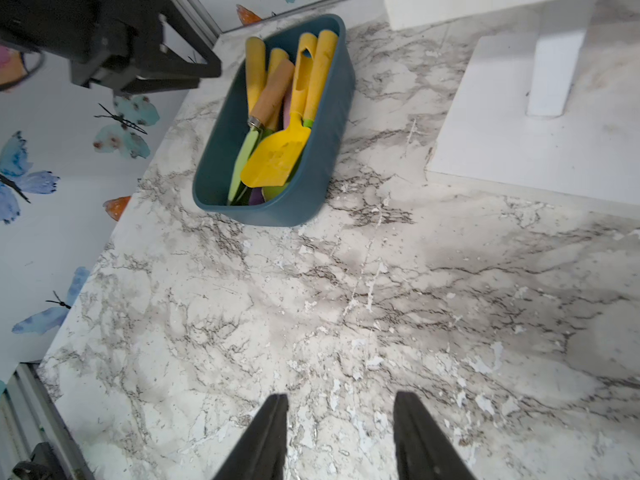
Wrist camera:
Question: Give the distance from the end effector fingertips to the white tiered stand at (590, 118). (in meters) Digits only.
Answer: 0.27

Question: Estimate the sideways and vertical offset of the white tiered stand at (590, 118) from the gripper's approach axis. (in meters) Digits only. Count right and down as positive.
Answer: (0.19, -0.08)

